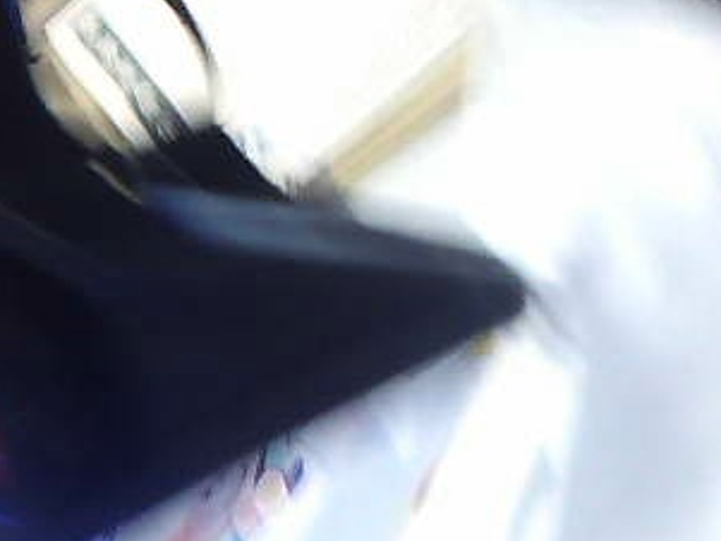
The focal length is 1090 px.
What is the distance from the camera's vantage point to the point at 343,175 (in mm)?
465

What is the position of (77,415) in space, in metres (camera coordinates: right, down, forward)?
(-0.043, 0.022, 0.167)

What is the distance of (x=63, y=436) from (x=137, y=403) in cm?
1.2

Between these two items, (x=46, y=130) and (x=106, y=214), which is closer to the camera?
(x=106, y=214)

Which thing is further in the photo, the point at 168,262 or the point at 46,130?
the point at 46,130

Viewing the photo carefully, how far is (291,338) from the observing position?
0.158m

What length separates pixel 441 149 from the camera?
0.452 m

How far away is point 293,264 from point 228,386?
0.92 inches

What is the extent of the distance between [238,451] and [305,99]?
0.992ft

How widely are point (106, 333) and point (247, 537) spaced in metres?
0.134

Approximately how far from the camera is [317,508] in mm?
281

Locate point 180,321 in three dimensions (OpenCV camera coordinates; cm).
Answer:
(-2.7, 0.8, 16.2)

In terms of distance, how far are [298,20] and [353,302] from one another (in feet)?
1.002

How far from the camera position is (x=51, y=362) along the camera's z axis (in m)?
0.164

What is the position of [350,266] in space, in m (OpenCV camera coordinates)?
(-0.001, -0.001, 0.151)

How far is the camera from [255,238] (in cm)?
15.6

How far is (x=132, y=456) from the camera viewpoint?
6.76 inches

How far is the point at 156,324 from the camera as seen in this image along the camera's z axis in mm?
164

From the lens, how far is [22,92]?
19.7cm

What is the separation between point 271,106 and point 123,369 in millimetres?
296
